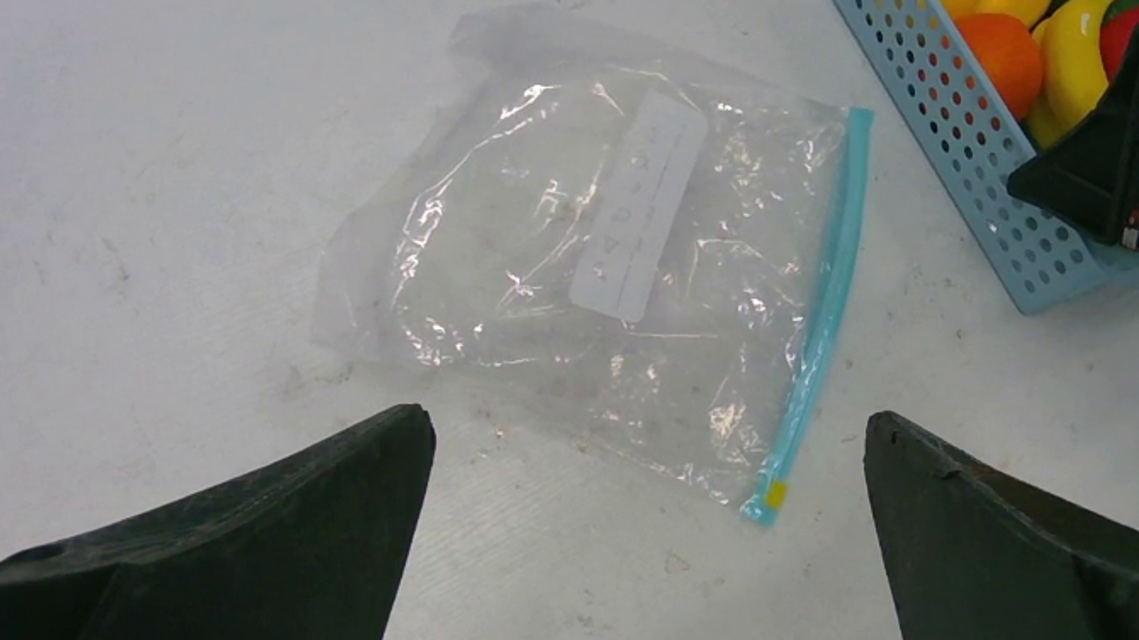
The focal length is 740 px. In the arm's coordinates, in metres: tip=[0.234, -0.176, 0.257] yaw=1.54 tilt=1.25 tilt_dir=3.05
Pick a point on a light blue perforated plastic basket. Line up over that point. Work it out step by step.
Light blue perforated plastic basket: pixel (1053, 265)
Spot straight below the gripper: (576, 538)
Gap right in the image ≈ 0.258 m
Gap up in the image ≈ 0.152 m
Image right, in the arm's axes = (cos(yaw), sin(yaw)) = (cos(1.54), sin(1.54)) = (0.031, 1.000)
Image up, in the arm's axes = (-sin(yaw), cos(yaw)) = (-1.000, 0.031)
Move = gap right · image right + gap up · image up = 0.258 · (0.031, 1.000) + 0.152 · (-1.000, 0.031) = (-0.144, 0.263) m
New position = tip + move = (0.234, -0.176) + (-0.144, 0.263) = (0.090, 0.087) m
Length of the move = √((-0.144)² + 0.263²) = 0.300 m
Already lined up (within 0.02 m)? 0.300 ≥ 0.02, so no
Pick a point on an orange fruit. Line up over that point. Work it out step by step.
Orange fruit: pixel (1002, 44)
Spot straight below the gripper: (576, 538)
Gap right in the image ≈ 0.232 m
Gap up in the image ≈ 0.284 m
Image right, in the arm's axes = (cos(yaw), sin(yaw)) = (cos(1.54), sin(1.54)) = (0.031, 1.000)
Image up, in the arm's axes = (-sin(yaw), cos(yaw)) = (-1.000, 0.031)
Move = gap right · image right + gap up · image up = 0.232 · (0.031, 1.000) + 0.284 · (-1.000, 0.031) = (-0.277, 0.241) m
New position = tip + move = (0.234, -0.176) + (-0.277, 0.241) = (-0.043, 0.065) m
Length of the move = √((-0.277)² + 0.241²) = 0.367 m
Already lined up (within 0.02 m)? 0.367 ≥ 0.02, so no
